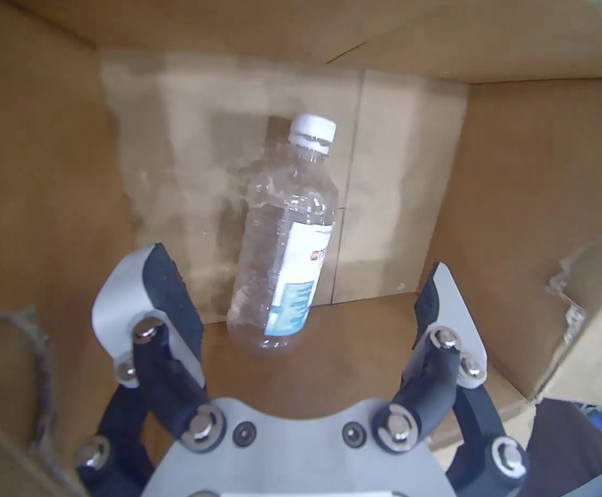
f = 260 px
Estimate how far from the lens the bottle at pixel (290,202) is. Measure in cm. Answer in JSON. -> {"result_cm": 16.2}
Estimate how far from the lens pixel (85,91) is. Measure in cm. Answer in JSON. -> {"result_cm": 12.9}
Estimate how far from the lens pixel (339,364) is. Measure in cm. Answer in JSON. -> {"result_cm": 21.5}
Estimate how far from the lens pixel (329,444) is. Measure in cm. Answer in JSON. -> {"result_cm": 5.2}
